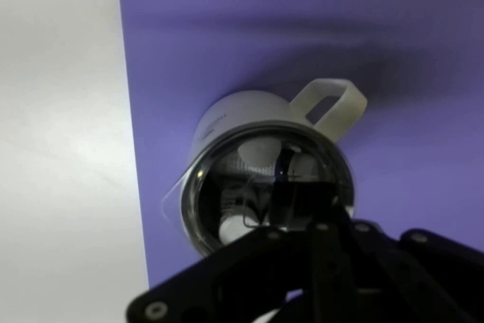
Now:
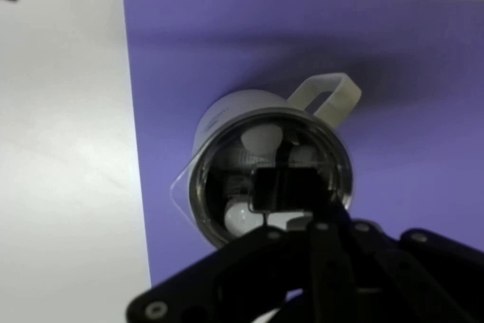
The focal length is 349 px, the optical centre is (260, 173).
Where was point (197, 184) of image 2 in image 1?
[190, 197]
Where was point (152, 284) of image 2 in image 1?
[151, 283]
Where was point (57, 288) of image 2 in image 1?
[55, 285]
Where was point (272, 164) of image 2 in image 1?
[270, 176]
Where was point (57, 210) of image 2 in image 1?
[54, 208]
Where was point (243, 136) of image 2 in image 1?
[239, 148]
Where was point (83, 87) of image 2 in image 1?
[78, 85]
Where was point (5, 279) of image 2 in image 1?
[3, 275]
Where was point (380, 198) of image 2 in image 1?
[386, 203]
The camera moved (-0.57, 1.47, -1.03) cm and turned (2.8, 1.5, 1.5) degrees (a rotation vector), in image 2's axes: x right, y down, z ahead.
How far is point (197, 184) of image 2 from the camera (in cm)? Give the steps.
In image 1: (190, 197)
Lens distortion: small
Without the rotation = (190, 197) rotated by (-2.8, -1.5, -1.5) degrees = (181, 216)
Parallax in y = 216 − 184 = 32 px
Pixels from centre = 216 − 173 = 43 px
Depth = (focal length × move down − pixels from centre × move ahead) / parallax = (349 × 1.47 − 43 × (-1.03)) / 32 = (513.03 − (-44.29)) / 32 = 557.32 / 32 = 17.4 cm
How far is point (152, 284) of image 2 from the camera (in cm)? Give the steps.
In image 1: (151, 283)
Lens distortion: small
Without the rotation = (151, 283) rotated by (-2.8, -1.5, -1.5) degrees = (142, 306)
Parallax in y = 306 − 284 = 22 px
Pixels from centre = 306 − 173 = 133 px
Depth = (focal length × move down − pixels from centre × move ahead) / parallax = (349 × 1.47 − 133 × (-1.03)) / 22 = (513.03 − (-136.99)) / 22 = 650.02 / 22 = 29.5 cm
